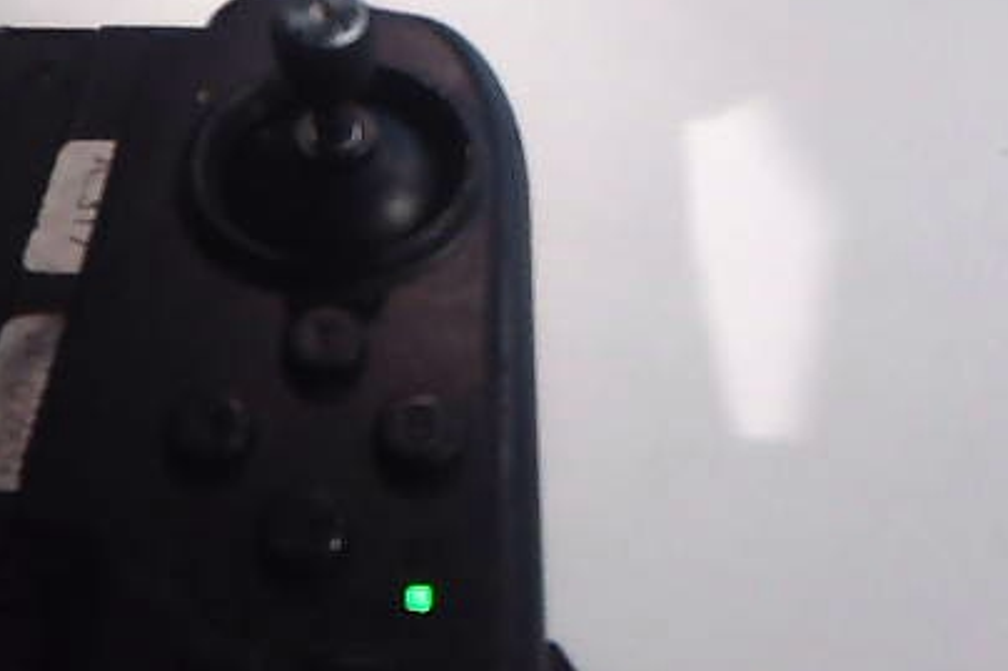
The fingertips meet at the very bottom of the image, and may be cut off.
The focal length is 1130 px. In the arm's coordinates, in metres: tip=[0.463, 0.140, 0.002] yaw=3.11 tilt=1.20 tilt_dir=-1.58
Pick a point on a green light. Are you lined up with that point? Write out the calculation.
Green light: pixel (415, 597)
Spot straight below the gripper: (297, 657)
Offset right in the picture ≈ 0.011 m
Offset up in the picture ≈ -0.001 m
Picture right, in the arm's axes = (cos(yaw), sin(yaw)) = (cos(3.11), sin(3.11)) = (-1.000, 0.032)
Picture up, in the arm's axes = (-sin(yaw), cos(yaw)) = (-0.032, -1.000)
Move = offset right · picture right + offset up · picture up = 0.011 · (-1.000, 0.032) + (-0.001) · (-0.032, -1.000) = (-0.011, 0.001) m
Goal = tip + move = (0.463, 0.140) + (-0.011, 0.001) = (0.452, 0.141) m
Length of the move = √((-0.011)² + 0.001²) = 0.011 m
Lined up (within 0.02 m)? 0.011 < 0.02, so yes
